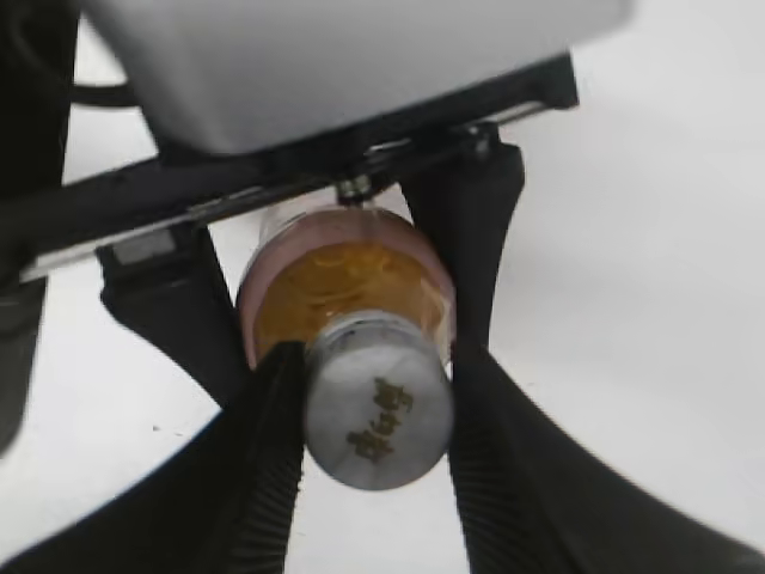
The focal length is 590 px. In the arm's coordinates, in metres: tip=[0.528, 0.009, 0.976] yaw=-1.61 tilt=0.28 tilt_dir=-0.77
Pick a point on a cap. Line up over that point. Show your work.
Cap: at (379, 415)
Where the gripper would land: (380, 387)
Offset right in the image ≈ -0.003 m
Offset up in the image ≈ 0.004 m
Image right, in the arm's axes = (cos(yaw), sin(yaw)) = (cos(-1.61), sin(-1.61)) = (-0.039, -0.999)
Image up, in the arm's axes = (-sin(yaw), cos(yaw)) = (0.999, -0.039)
Move = offset right × image right + offset up × image up = -0.003 × (-0.039, -0.999) + 0.004 × (0.999, -0.039) = (0.004, 0.003) m
Target = tip + move = (0.528, 0.009) + (0.004, 0.003) = (0.532, 0.012) m
Distance to move = √(0.004² + 0.003²) = 0.005 m
Lined up before moving (within 0.02 m)? 0.005 < 0.02, so yes
